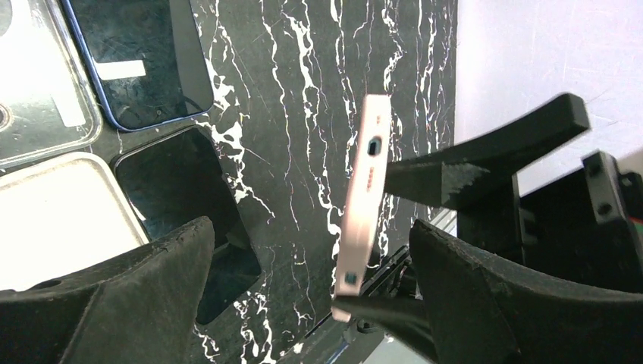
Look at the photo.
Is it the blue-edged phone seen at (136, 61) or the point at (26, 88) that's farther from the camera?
It's the blue-edged phone seen at (136, 61).
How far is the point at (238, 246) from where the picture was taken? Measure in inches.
Approximately 10.9 inches.
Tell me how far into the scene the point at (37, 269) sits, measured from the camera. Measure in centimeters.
The camera is 17.7 centimeters from the point at (37, 269).
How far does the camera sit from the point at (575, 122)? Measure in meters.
Maybe 0.144 meters.
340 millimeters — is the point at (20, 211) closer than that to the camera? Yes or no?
Yes
